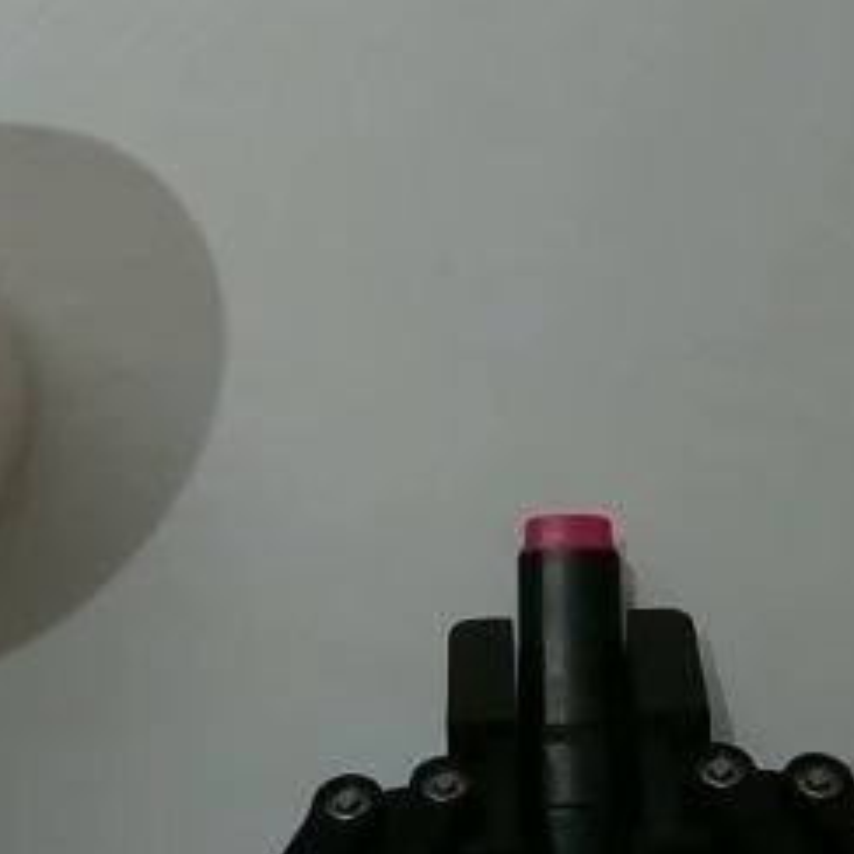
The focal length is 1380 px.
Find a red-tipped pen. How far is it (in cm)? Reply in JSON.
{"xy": [568, 575], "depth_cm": 15.5}
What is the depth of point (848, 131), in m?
0.223
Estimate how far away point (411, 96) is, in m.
0.232
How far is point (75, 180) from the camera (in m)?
0.230
